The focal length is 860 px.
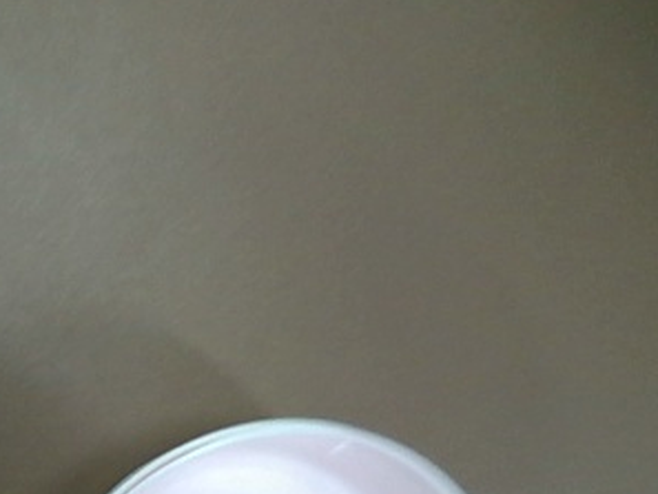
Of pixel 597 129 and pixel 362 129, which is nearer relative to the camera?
pixel 362 129

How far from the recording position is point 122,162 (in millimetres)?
226

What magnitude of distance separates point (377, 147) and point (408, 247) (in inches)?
1.19

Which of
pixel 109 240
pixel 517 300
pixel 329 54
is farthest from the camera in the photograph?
pixel 517 300

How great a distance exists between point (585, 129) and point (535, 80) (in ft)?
0.075

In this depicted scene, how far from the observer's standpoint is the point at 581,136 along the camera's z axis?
28.2 cm

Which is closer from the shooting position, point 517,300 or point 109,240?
point 109,240

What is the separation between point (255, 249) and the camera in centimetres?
23.9

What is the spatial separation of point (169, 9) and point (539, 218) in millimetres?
127

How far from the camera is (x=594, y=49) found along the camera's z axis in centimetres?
28.5

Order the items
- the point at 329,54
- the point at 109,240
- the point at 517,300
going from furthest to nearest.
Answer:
the point at 517,300 → the point at 329,54 → the point at 109,240

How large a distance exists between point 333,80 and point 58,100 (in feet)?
0.254

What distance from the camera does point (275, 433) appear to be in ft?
0.728

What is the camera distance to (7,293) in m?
0.213

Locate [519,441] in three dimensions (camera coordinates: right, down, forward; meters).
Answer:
(0.058, 0.060, 0.269)

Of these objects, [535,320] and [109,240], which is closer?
[109,240]

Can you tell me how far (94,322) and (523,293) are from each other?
131 millimetres

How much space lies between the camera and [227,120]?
0.238 meters

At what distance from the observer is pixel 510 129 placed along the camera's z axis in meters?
0.272

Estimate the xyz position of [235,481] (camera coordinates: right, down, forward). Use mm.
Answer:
(-25, 63, 224)

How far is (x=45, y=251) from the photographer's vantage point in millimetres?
217

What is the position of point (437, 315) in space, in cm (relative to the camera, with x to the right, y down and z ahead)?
(3.1, 2.1, 26.0)

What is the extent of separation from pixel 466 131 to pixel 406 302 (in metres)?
0.054
